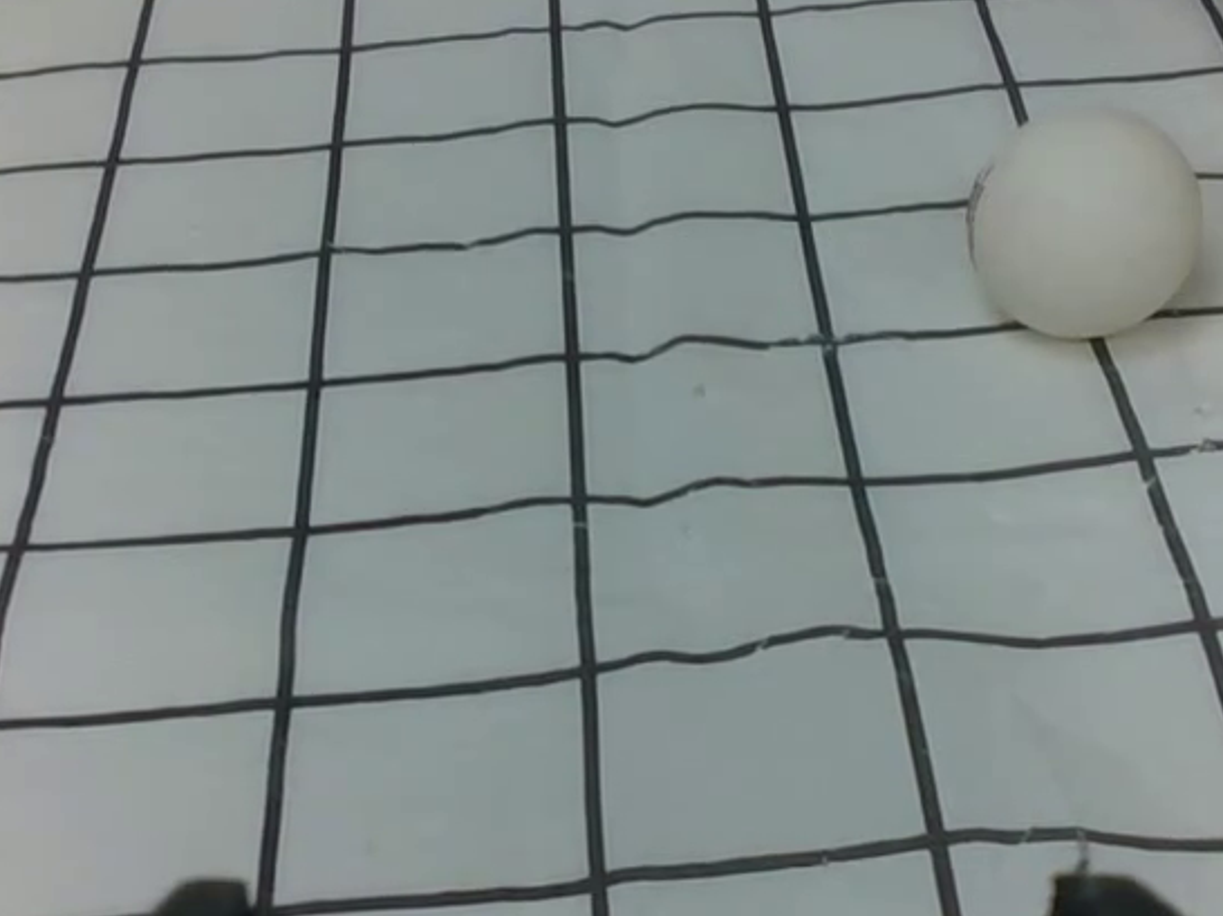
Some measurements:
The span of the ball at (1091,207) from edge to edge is 3.9cm.
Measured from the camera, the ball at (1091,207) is 34.1cm away.
